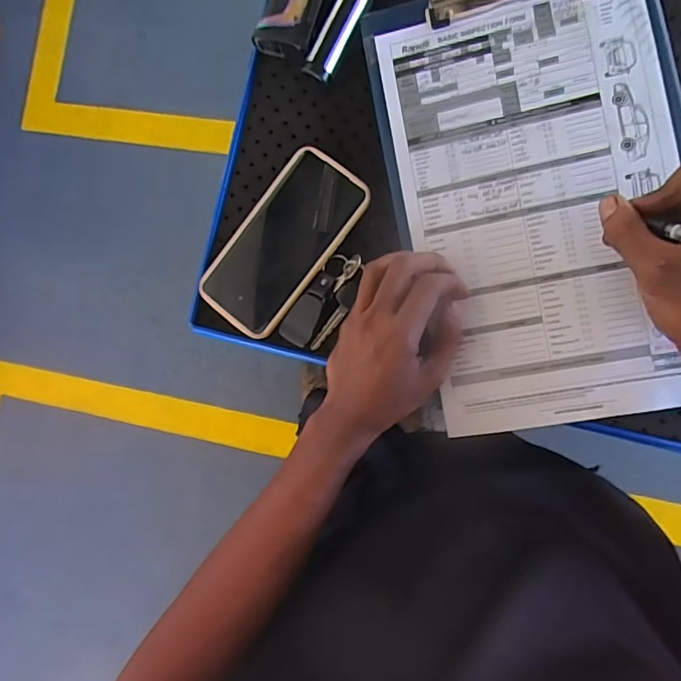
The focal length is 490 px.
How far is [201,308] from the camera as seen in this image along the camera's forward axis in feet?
1.504

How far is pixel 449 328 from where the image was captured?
38.8 cm

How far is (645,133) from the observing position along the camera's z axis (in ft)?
1.262

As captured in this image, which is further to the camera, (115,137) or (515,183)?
(115,137)

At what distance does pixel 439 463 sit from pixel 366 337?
16.6 centimetres

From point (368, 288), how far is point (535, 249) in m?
0.141

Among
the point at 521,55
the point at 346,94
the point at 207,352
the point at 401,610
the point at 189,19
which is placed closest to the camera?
the point at 401,610

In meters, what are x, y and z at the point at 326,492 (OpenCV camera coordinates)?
(-0.011, 0.115, 0.373)

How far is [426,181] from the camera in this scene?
0.414m

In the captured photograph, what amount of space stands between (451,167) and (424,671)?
1.162 ft

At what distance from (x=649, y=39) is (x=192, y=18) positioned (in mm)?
1635

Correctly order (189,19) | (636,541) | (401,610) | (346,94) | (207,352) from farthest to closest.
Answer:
(189,19) → (207,352) → (346,94) → (636,541) → (401,610)

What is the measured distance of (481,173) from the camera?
406 millimetres

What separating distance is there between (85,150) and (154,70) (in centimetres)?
35.5

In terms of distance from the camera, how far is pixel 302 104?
459 millimetres

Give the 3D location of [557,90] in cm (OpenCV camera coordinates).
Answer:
(17.6, -20.2, 39.7)

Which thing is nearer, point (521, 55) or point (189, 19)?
point (521, 55)

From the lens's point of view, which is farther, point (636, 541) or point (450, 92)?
point (450, 92)

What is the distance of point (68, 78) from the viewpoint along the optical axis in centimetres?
172.9

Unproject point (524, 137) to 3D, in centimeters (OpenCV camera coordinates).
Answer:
(15.0, -16.5, 39.9)

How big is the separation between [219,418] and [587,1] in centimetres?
133.7

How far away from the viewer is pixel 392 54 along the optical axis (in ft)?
1.382

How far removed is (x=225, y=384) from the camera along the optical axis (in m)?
1.433
